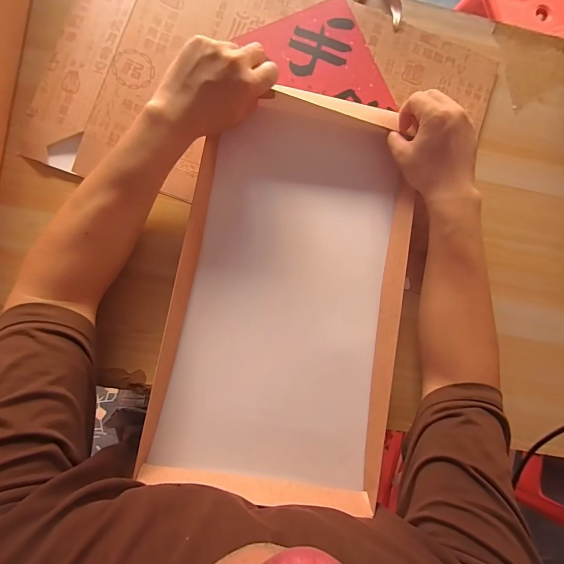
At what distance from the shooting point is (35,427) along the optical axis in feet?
0.820

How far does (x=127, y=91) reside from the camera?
0.412 meters

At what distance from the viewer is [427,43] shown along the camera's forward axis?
46.0cm

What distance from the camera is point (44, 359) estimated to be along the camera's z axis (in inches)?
11.20

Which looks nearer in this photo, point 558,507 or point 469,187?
point 469,187

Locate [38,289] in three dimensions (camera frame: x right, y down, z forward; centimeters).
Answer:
(-23.8, 0.8, 31.3)

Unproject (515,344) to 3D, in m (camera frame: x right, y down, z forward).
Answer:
(0.331, 0.089, 0.471)

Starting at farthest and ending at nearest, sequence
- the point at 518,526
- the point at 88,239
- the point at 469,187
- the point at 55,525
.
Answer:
the point at 469,187, the point at 88,239, the point at 518,526, the point at 55,525

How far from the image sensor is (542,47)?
0.492m

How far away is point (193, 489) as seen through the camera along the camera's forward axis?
308mm

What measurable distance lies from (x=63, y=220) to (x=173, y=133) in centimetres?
14.3

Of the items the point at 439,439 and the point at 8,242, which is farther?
the point at 8,242

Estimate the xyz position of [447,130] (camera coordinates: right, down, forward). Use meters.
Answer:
(0.180, -0.164, 0.356)

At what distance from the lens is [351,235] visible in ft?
1.486

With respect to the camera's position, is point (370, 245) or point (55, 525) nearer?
point (55, 525)

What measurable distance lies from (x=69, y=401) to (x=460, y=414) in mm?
369

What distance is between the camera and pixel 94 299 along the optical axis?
1.176 feet

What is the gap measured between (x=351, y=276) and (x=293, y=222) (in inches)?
4.36

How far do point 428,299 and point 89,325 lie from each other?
0.388 metres

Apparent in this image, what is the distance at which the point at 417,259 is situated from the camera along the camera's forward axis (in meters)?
0.433

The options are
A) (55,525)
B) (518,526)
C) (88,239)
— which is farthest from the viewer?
(88,239)

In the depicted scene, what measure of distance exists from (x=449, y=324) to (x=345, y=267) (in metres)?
0.147

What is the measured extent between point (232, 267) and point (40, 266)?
21.3cm
